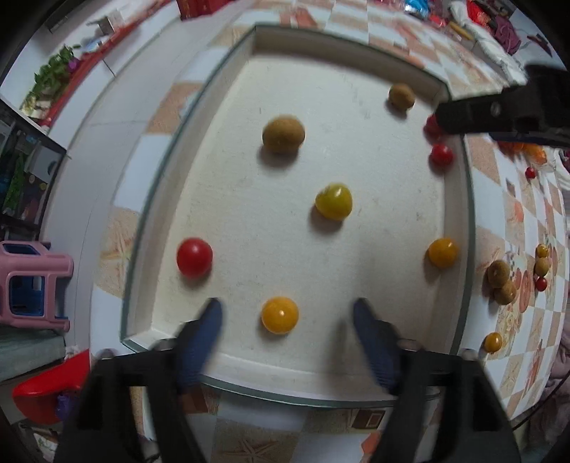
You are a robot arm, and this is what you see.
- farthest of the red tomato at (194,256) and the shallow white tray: The shallow white tray
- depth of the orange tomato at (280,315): 0.114 meters
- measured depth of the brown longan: 0.124 meters
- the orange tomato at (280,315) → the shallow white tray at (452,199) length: 0.160 meters
